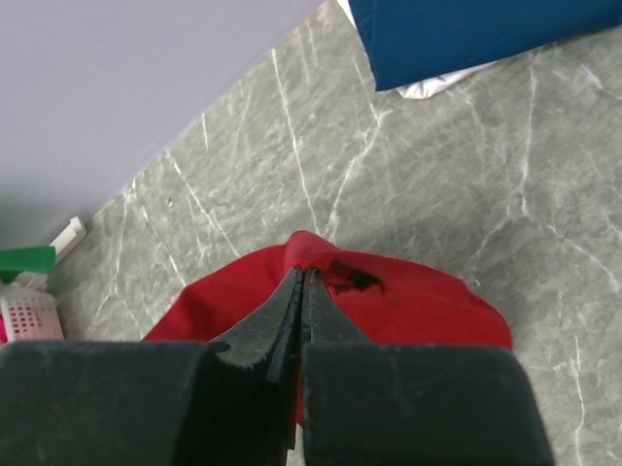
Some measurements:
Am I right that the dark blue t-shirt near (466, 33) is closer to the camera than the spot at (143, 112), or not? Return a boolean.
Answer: True
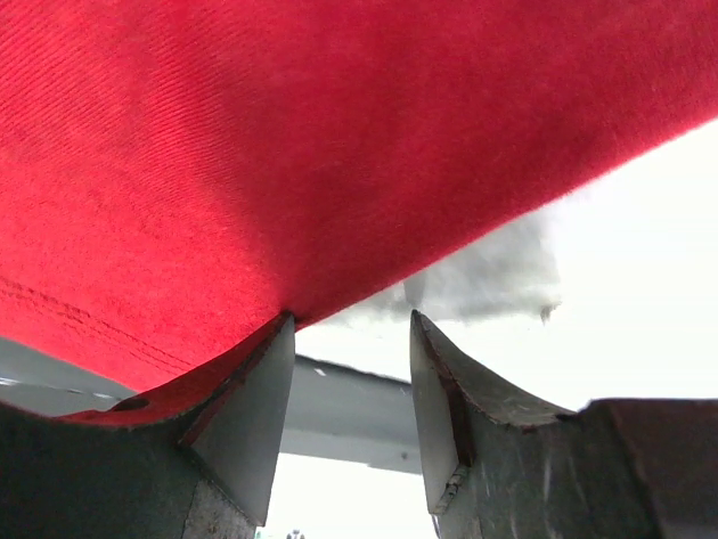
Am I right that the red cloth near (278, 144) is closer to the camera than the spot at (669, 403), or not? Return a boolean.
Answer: False
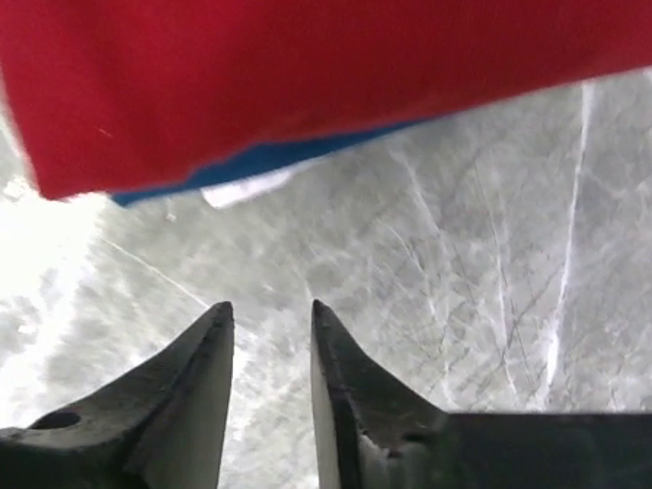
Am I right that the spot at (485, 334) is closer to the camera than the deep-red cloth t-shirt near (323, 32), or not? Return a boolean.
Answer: False
